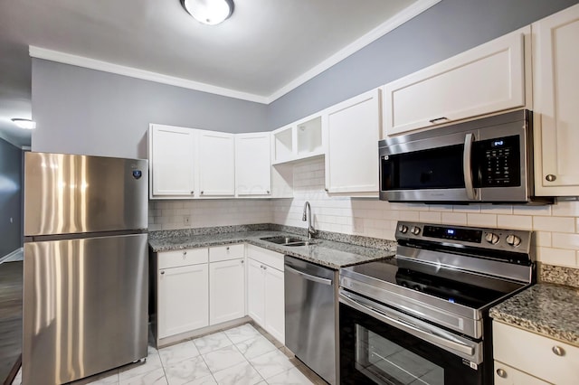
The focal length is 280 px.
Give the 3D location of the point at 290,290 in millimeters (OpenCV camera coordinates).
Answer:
(11, 799, 2309)

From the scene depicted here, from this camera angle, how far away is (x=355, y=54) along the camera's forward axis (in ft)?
8.46

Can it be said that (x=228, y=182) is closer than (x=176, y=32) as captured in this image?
No

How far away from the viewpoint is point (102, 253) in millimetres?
2191

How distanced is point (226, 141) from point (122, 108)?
110cm

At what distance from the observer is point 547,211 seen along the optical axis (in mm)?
1453

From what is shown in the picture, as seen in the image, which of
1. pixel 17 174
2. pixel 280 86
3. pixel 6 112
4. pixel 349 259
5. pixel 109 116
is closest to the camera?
pixel 349 259

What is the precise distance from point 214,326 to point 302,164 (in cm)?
196

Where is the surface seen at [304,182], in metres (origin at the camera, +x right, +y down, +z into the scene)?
(0.17, -0.12, 3.27)

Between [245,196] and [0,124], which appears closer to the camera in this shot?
[245,196]

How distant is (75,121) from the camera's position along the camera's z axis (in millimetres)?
2748

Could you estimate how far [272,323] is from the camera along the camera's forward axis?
2580 millimetres

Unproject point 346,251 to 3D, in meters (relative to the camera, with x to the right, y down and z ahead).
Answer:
(0.46, 0.48, 2.28)

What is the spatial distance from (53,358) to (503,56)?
3390 millimetres

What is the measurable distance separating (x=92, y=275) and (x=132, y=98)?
1853 millimetres

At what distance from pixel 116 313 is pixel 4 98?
3655mm

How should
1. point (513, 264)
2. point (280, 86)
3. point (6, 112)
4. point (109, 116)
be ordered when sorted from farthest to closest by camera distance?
point (6, 112) → point (280, 86) → point (109, 116) → point (513, 264)

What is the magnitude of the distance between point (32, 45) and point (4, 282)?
4253mm

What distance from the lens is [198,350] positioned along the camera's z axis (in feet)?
8.36

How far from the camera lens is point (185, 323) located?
2.66m

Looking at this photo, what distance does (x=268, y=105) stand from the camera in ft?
13.0

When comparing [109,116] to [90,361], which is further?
[109,116]

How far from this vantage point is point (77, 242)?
2.11 metres
